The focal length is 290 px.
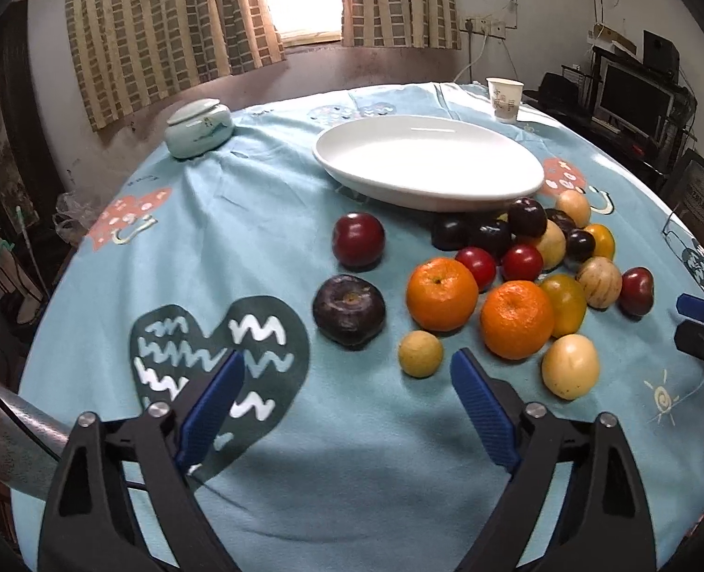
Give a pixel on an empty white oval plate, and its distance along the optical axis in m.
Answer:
(426, 158), 0.316 m

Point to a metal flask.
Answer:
[6,438]

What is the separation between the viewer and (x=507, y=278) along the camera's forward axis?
7.36 inches

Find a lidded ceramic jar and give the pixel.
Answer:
(198, 127)

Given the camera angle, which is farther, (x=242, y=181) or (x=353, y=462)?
(x=242, y=181)

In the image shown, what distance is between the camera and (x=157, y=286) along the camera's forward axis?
213 millimetres

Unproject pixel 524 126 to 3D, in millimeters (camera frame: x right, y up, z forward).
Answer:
(323, 289, 401)

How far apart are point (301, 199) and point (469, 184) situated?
17.5 centimetres

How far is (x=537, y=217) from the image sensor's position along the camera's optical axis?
0.562ft

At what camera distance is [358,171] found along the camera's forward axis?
0.962 feet

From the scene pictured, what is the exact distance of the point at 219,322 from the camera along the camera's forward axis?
187 millimetres

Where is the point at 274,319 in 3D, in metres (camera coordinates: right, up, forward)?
(-0.052, -0.022, 0.187)

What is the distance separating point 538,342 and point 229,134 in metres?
0.556

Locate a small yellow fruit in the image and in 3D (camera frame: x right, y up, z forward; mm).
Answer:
(420, 353), at (36, -35, 145)

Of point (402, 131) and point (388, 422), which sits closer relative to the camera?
point (388, 422)

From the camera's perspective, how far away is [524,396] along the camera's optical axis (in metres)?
0.138

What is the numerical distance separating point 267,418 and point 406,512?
0.295 ft

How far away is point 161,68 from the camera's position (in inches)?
26.26

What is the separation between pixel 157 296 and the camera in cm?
20.5

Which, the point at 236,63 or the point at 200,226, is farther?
the point at 236,63

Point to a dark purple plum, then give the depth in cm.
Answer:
(349, 310), 16.6 cm

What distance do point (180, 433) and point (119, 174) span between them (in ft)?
4.725
